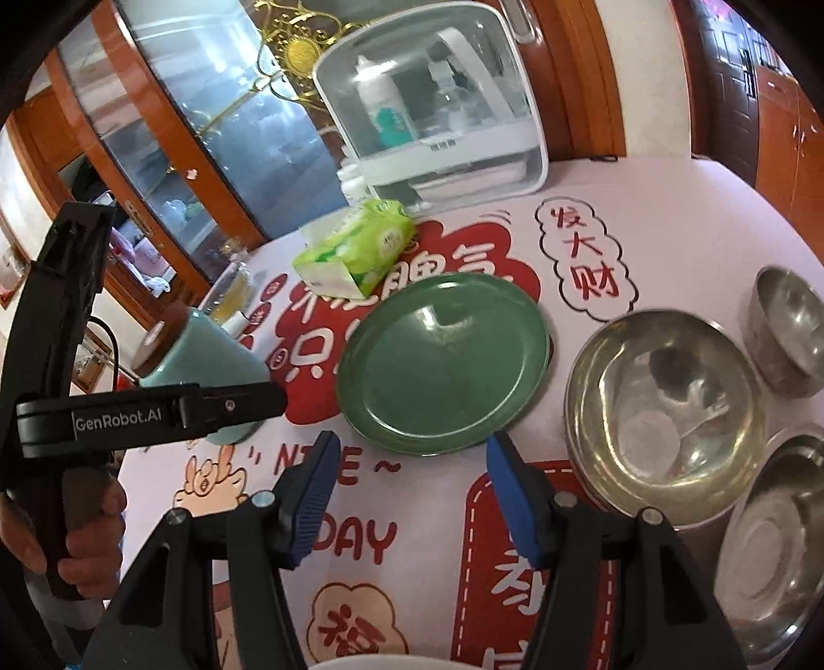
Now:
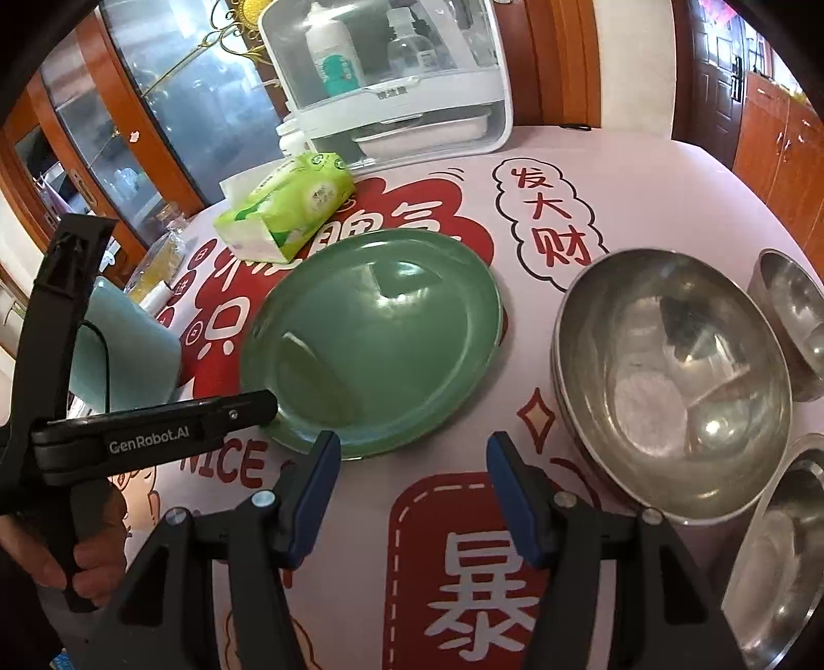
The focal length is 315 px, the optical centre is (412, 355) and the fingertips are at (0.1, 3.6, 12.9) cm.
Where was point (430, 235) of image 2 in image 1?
[487, 278]
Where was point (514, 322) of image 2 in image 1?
[558, 347]
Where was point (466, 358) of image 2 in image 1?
[521, 380]
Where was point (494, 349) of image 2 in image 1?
[543, 370]
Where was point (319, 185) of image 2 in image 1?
[388, 232]
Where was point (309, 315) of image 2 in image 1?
[393, 346]
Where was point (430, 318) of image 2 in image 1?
[493, 347]
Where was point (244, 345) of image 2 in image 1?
[338, 371]
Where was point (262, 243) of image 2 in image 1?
[341, 282]
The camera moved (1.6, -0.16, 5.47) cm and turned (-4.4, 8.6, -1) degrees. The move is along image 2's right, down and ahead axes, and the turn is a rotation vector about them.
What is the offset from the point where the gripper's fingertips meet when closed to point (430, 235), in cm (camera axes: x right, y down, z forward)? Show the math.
Same point in image 1: (487, 278)
Lens distortion: too large to triangulate
Depth ≈ 21.5 cm
Right of the camera ≈ 1.3 cm
Down from the camera ≈ -8.6 cm
Offset = (right, down, depth) - fingertips = (1.3, -8.6, 21.5) - (0.1, 3.6, 12.9) = (1.2, -12.2, 8.6) cm
Between the fingers? no
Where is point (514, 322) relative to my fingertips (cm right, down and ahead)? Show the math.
Same point in image 1: (558, 347)
Lens distortion: small
Corrected for the turn = (558, 347) rotated by (4.4, -8.6, 1) degrees = (505, 326)
Disparity in x = 505 - 514 = -9 px, too small to triangulate
Depth ≈ 18.6 cm
Right of the camera ≈ 6.3 cm
Down from the camera ≈ -2.0 cm
Offset = (right, down, depth) - fingertips = (6.3, -2.0, 18.6) - (0.1, 3.6, 12.9) = (6.2, -5.6, 5.7) cm
Between the fingers? no
